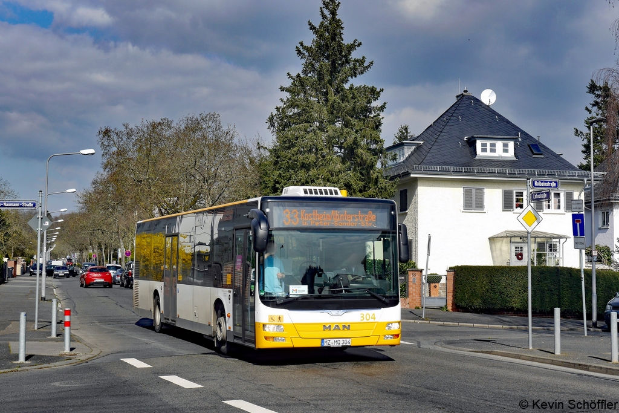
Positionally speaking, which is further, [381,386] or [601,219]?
[601,219]

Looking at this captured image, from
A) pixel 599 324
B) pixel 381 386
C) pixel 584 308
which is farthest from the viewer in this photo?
pixel 599 324

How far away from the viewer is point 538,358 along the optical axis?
13.5 meters

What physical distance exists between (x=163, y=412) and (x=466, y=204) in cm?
3557

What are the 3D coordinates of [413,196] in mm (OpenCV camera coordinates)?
(6189, -610, 41531)

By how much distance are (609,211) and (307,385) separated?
1322 centimetres

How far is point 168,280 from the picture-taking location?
58.7 ft

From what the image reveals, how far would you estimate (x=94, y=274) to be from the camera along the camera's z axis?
5528 centimetres

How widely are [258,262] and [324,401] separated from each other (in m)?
3.82

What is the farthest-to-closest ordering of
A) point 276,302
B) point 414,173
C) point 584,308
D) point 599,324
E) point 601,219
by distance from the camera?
1. point 601,219
2. point 414,173
3. point 599,324
4. point 584,308
5. point 276,302

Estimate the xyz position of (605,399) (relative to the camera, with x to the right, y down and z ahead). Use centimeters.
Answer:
(373, 244, 882)

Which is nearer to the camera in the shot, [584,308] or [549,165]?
[584,308]

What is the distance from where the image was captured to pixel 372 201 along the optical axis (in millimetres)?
12680

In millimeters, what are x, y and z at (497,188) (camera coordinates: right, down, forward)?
(11283, -1090, 42062)

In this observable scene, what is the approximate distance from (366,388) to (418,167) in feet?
104

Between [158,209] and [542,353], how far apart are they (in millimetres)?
43705

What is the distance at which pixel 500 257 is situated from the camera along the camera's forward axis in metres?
41.8

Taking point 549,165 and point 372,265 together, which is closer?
point 372,265

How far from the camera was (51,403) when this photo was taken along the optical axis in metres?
8.62

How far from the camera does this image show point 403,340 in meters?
17.9

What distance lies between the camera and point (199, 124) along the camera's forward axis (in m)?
47.9

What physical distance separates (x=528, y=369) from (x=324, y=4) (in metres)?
36.1

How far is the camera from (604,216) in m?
53.5
